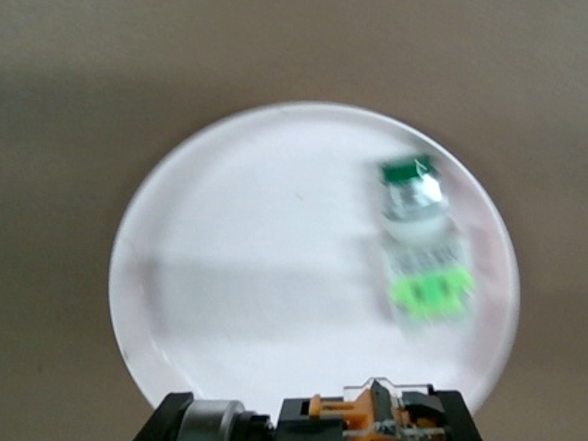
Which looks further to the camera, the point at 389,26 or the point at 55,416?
the point at 55,416

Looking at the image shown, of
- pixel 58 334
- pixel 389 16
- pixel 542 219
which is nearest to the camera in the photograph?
pixel 389 16

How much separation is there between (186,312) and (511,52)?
0.631ft

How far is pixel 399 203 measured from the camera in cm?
22.6

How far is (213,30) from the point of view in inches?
9.29

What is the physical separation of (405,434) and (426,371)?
5.93 inches

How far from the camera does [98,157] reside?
255 millimetres

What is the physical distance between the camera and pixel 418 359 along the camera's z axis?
0.885 feet

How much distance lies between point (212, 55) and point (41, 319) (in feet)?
0.506

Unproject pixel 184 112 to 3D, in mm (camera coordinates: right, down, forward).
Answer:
(-48, -48, 247)

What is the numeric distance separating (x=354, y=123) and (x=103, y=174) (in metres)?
0.117

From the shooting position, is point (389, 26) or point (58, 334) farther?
point (58, 334)

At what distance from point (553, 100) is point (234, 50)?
14.3cm

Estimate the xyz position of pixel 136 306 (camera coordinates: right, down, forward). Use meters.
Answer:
(-0.073, 0.040, 0.266)

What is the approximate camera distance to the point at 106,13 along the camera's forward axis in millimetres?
237

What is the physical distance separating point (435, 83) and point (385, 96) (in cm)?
2.3

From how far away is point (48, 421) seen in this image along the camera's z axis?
298 mm

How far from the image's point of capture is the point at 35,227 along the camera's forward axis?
0.877 ft

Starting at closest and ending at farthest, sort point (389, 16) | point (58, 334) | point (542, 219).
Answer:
point (389, 16)
point (542, 219)
point (58, 334)

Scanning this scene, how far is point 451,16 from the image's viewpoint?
22.7 cm

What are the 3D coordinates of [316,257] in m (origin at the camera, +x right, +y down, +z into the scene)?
(0.011, 0.017, 0.260)

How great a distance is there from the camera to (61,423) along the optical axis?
29.8 centimetres

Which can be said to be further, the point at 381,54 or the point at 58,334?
the point at 58,334
